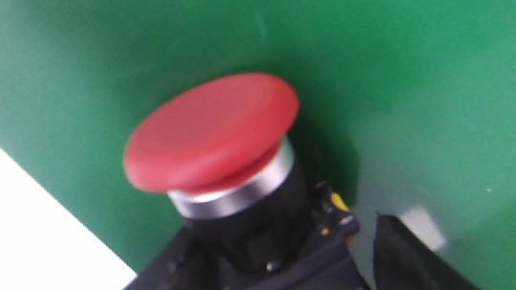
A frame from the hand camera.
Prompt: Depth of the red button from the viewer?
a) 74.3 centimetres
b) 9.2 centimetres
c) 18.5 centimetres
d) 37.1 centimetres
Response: b

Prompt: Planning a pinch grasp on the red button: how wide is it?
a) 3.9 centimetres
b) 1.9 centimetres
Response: a

